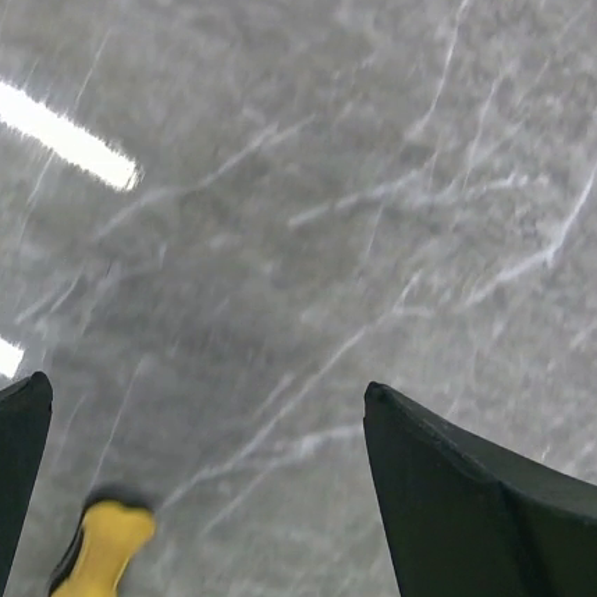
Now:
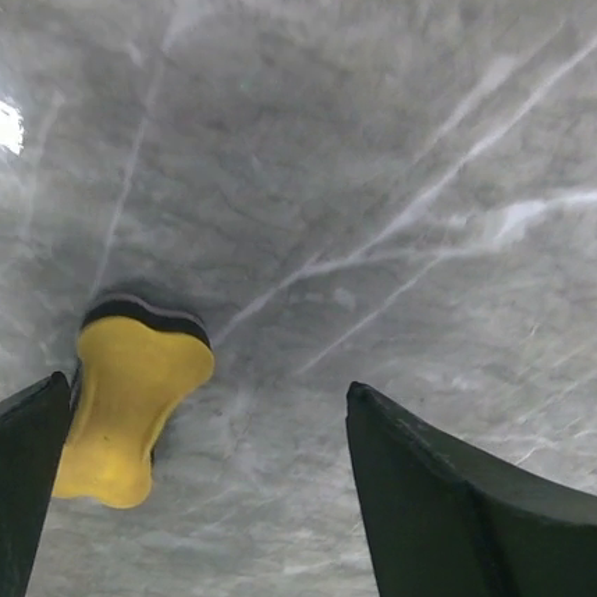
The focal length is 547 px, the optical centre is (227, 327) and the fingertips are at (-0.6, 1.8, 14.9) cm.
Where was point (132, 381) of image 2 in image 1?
[109, 542]
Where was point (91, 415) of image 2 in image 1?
[83, 564]
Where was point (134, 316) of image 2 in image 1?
[115, 501]
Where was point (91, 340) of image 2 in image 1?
[90, 517]
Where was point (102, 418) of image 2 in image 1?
[89, 565]
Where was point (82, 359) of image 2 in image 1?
[83, 527]
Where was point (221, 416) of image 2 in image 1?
[157, 564]
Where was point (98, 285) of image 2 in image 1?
[93, 485]
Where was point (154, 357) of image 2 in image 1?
[122, 526]
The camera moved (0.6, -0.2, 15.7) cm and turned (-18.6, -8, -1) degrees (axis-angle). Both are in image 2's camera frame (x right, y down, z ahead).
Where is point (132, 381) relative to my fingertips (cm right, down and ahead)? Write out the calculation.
In image 1: (109, 542)
Lens distortion: small
With the camera's turn undone = (109, 542) rotated by (18.6, 8, 1) degrees = (191, 351)
Shift in x = 191 − 132 = 59 px
Pixels from centre = 191 − 227 = -36 px
Depth = (focal length × move right − pixels from centre × move ahead) / shift = (547 × 0.6 − (-36) × 15.7) / 59 = (328.2 − (-565.2)) / 59 = 893.4 / 59 = 15.1 cm
Right of the camera = (x − centre x) × depth / focal length = (132 − 227) × 15.1 / 547 = -2.6 cm
Down from the camera = (y − centre y) × depth / focal length = (381 − 327) × 15.1 / 547 = 1.5 cm
From the fingertips = (right, down, depth) − fingertips = (-2.6, 1.5, 15.1) − (-0.6, 1.8, 14.9) = (-2.0, -0.3, 0.2) cm
Between the fingers? maybe
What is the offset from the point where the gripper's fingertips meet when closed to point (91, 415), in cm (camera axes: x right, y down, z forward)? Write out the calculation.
In image 1: (83, 564)
Lens distortion: small
With the camera's turn undone = (83, 564) rotated by (18.6, 8, 1) degrees = (169, 368)
Shift in x = 169 − 91 = 78 px
Pixels from centre = 169 − 227 = -58 px
Depth = (focal length × move right − pixels from centre × move ahead) / shift = (547 × 0.6 − (-58) × 15.7) / 78 = (328.2 − (-910.6)) / 78 = 1238.8 / 78 = 15.9 cm
Right of the camera = (x − centre x) × depth / focal length = (91 − 227) × 15.9 / 547 = -4.0 cm
Down from the camera = (y − centre y) × depth / focal length = (415 − 327) × 15.9 / 547 = 2.6 cm
From the fingertips = (right, down, depth) − fingertips = (-4.0, 2.6, 15.9) − (-0.6, 1.8, 14.9) = (-3.4, 0.8, 1.0) cm
Between the fingers? maybe
